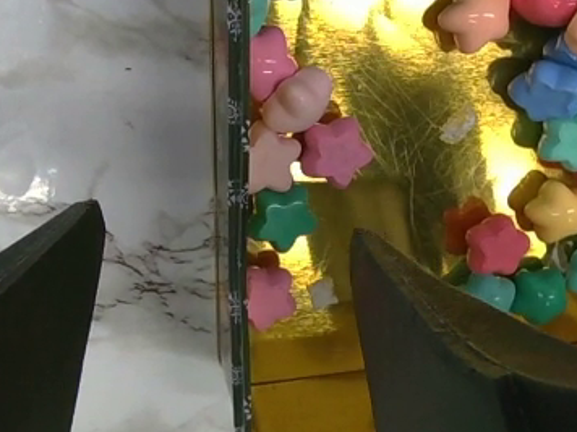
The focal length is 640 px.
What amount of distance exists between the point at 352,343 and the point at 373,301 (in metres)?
0.137

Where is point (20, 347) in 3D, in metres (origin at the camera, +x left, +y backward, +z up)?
(0.042, -0.098, -0.020)

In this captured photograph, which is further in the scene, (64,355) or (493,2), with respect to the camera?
(493,2)

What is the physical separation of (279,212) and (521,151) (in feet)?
0.318

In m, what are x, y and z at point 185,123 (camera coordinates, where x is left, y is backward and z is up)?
(0.035, -0.209, 0.031)

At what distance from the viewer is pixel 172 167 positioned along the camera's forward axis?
0.699 feet

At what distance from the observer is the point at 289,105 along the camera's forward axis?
7.54 inches

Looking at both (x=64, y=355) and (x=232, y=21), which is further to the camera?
(x=232, y=21)

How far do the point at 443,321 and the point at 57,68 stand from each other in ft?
0.494

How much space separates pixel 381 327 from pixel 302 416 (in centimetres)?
12.9

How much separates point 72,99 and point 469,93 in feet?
0.447

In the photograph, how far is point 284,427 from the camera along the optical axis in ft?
0.731

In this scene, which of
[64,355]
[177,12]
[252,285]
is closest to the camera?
[64,355]

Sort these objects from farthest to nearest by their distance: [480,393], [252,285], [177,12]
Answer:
[252,285] → [177,12] → [480,393]

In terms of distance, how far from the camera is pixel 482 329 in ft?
0.292

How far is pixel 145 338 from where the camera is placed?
23.4 cm

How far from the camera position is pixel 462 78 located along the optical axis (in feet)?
0.734

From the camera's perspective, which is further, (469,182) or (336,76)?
(469,182)

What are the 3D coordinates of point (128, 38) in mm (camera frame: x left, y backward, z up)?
(51, -194, 56)

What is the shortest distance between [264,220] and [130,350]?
75 mm

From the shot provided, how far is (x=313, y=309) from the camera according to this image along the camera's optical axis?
9.48 inches

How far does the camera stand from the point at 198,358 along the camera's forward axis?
24.2cm

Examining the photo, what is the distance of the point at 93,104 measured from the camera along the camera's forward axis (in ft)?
0.652
